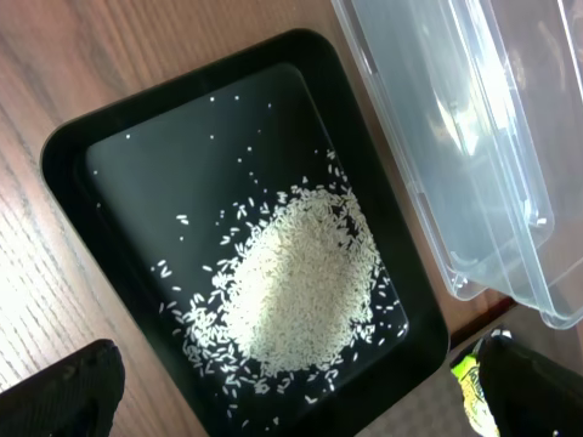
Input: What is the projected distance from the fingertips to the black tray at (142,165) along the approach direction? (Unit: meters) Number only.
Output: 0.171
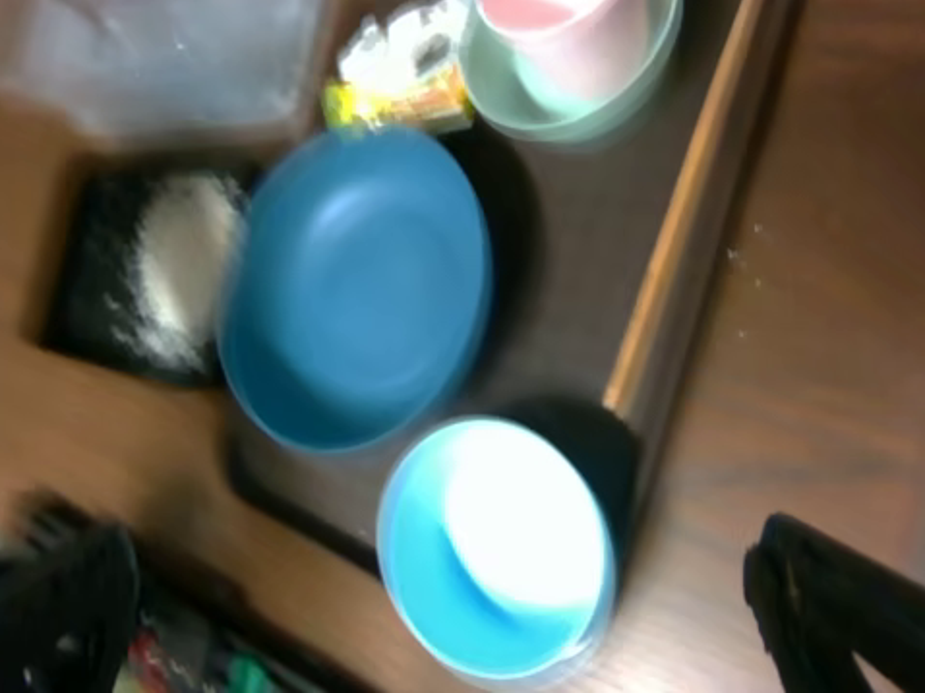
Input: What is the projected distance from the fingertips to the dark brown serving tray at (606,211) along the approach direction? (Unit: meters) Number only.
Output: 0.272
